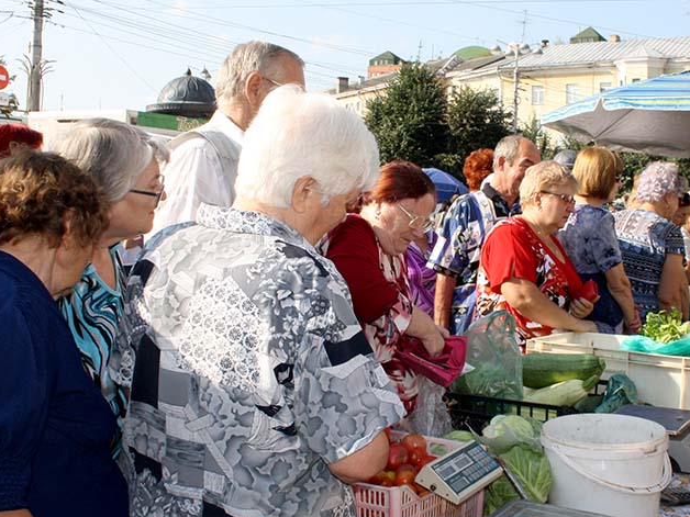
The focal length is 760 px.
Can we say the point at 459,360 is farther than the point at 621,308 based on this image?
No

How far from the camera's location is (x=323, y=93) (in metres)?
1.78

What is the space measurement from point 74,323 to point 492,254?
2.07m

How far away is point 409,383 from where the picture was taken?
101 inches

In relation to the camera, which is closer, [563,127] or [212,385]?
[212,385]

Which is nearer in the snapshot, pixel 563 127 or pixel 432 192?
pixel 432 192

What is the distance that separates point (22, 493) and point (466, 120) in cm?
2902

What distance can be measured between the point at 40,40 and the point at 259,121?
16646 mm

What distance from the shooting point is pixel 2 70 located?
15.3 meters

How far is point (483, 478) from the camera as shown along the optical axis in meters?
1.90

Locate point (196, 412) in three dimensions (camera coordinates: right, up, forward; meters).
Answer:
(-0.29, -0.30, 1.48)

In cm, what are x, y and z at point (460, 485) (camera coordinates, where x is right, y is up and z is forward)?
(28, -55, 183)

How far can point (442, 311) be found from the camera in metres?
4.38

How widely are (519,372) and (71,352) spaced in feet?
5.44

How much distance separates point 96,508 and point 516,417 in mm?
1251

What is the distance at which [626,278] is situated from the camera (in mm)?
4141

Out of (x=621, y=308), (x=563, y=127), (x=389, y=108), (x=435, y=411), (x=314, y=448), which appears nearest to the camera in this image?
(x=314, y=448)

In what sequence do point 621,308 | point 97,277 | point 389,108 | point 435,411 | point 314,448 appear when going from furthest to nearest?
point 389,108 → point 621,308 → point 435,411 → point 97,277 → point 314,448

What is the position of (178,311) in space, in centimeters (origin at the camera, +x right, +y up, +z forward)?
(-33, -11, 153)

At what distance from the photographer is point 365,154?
5.10 ft

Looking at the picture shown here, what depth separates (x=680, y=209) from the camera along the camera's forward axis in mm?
5919

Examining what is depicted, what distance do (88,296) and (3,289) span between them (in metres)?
0.55

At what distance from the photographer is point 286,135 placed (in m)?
1.52
